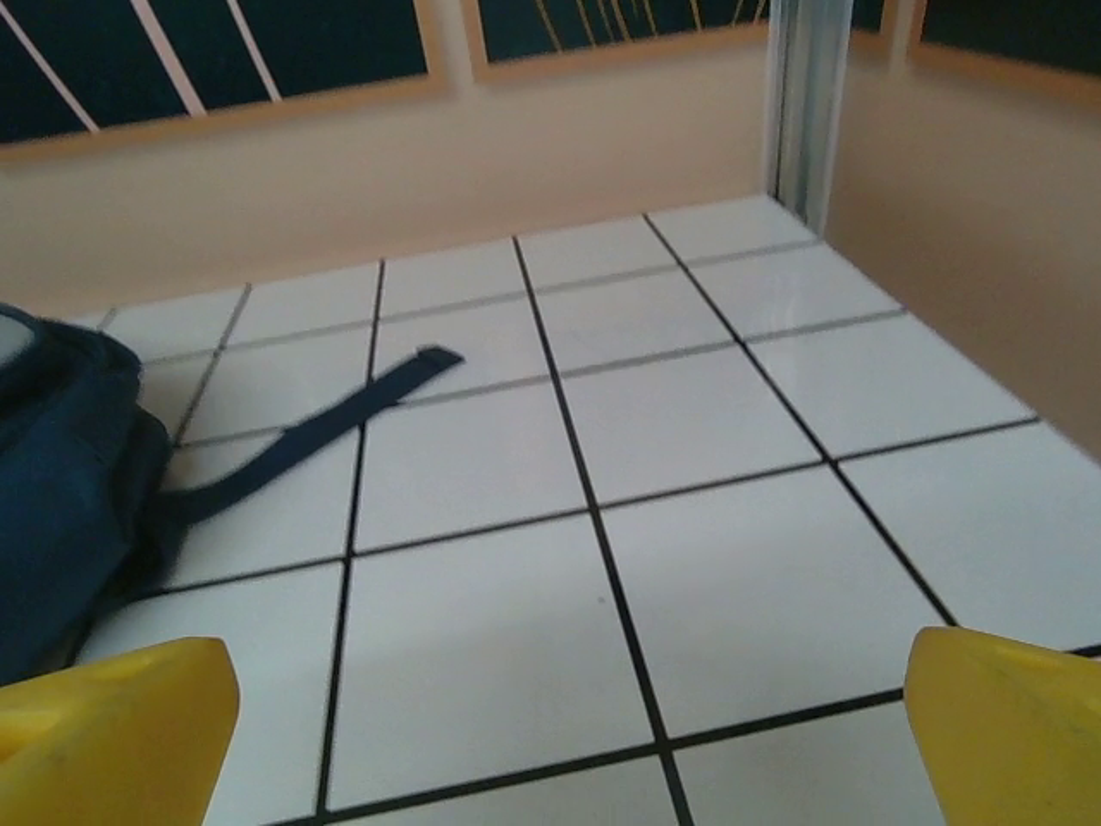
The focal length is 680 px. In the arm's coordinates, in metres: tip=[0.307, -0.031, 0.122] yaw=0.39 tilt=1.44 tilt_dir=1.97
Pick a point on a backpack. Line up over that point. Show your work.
Backpack: pixel (61, 482)
Spot straight below the gripper: below the image
Gap right in the image ≈ -0.172 m
Gap up in the image ≈ 0.118 m
Image right, in the arm's axes = (cos(yaw), sin(yaw)) = (cos(0.39), sin(0.39)) = (0.925, 0.380)
Image up, in the arm's axes = (-sin(yaw), cos(yaw)) = (-0.380, 0.925)
Move = gap right × image right + gap up × image up = -0.172 × (0.925, 0.380) + 0.118 × (-0.380, 0.925) = (-0.204, 0.044) m
New position = tip + move = (0.307, -0.031) + (-0.204, 0.044) = (0.103, 0.013) m
Distance to move = √((-0.204)² + 0.044²) = 0.209 m
Lined up to begin with (within 0.02 m)? 0.209 ≥ 0.02, so no
